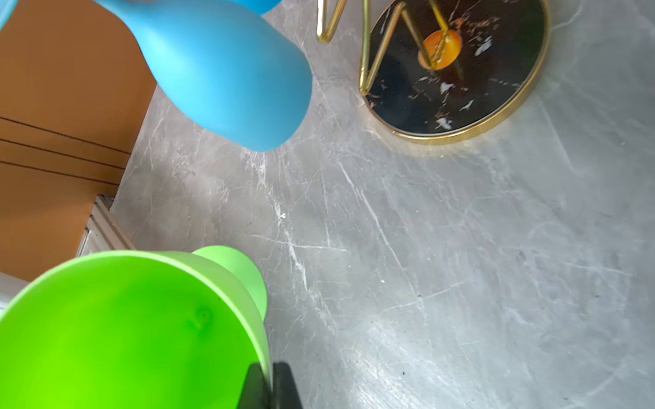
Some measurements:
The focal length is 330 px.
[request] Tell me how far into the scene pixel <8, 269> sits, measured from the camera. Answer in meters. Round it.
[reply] 0.58 meters
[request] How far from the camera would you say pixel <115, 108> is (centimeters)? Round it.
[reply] 60 centimeters
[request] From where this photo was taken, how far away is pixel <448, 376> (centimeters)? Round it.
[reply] 31 centimeters
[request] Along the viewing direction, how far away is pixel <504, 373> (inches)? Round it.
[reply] 11 inches
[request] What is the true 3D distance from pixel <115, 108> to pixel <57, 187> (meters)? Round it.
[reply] 0.19 meters
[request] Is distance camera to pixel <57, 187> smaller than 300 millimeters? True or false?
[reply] False
